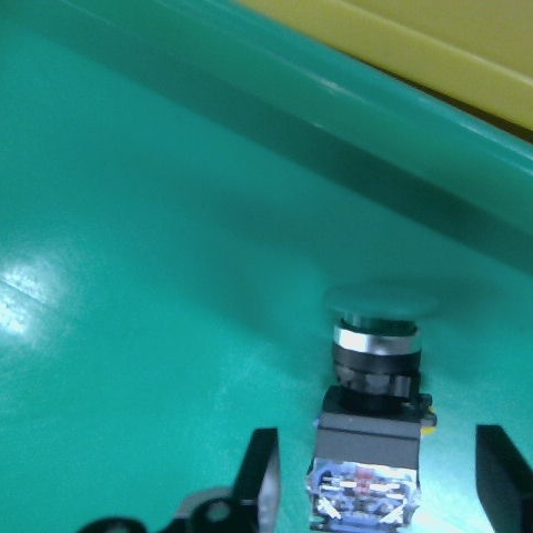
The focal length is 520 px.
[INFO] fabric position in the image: not in view
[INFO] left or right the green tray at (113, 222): left
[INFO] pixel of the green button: (374, 345)
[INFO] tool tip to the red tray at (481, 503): not in view
